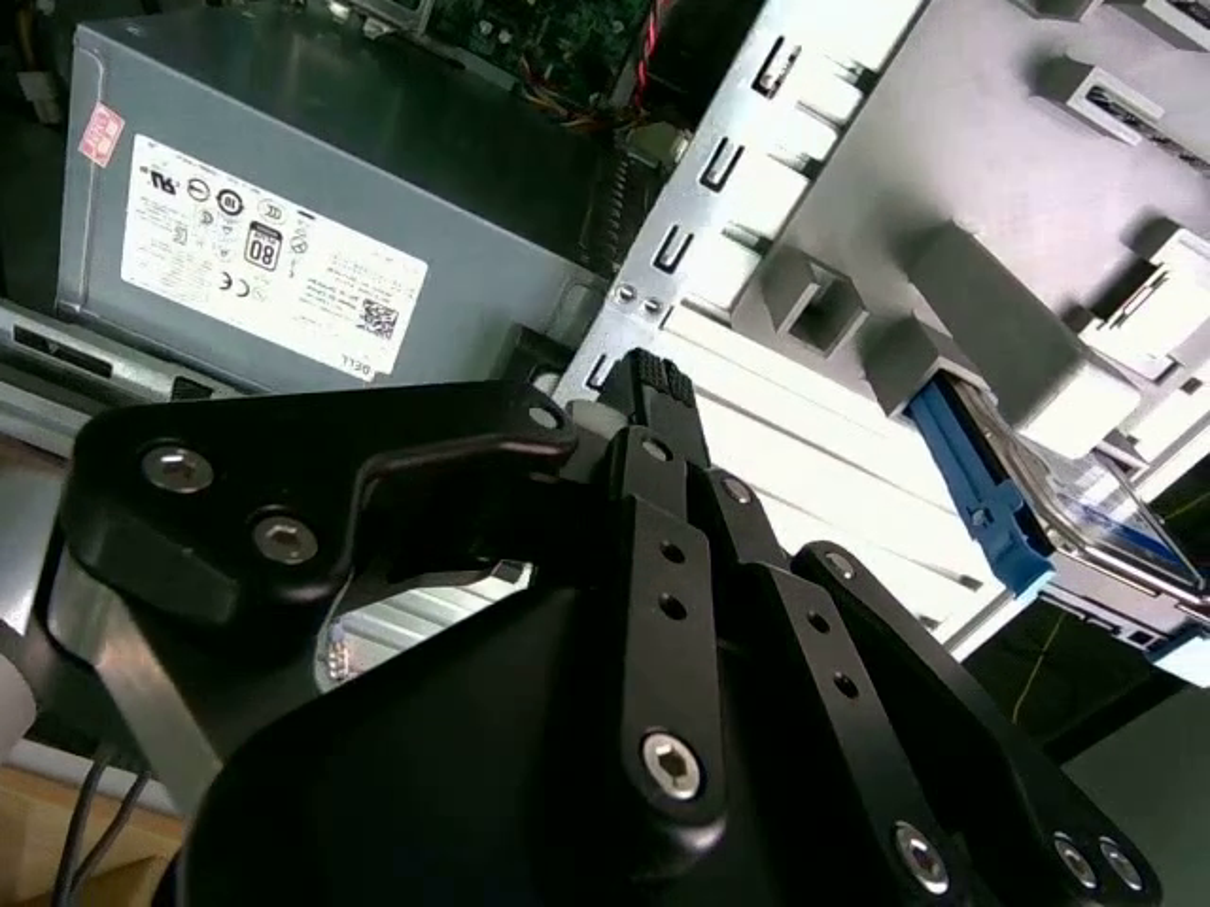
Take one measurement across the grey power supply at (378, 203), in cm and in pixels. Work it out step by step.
Actual span ≈ 13.9 cm
Opposite edges: (67, 183), (587, 218)
Apparent span = sqrt((587 - 67)^2 + (218 - 183)^2) = 521 px
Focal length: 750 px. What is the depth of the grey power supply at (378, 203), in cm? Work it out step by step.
Distance = focal length * actual span / apparent span = 750 * 13.9 / 521 = 20.0 cm
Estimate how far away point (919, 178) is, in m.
0.32
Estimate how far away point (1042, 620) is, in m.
1.54
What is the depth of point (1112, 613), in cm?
25.7
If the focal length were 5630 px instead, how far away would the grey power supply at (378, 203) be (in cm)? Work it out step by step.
Distance = focal length * actual span / apparent span = 5630 * 13.9 / 521 = 150.2 cm
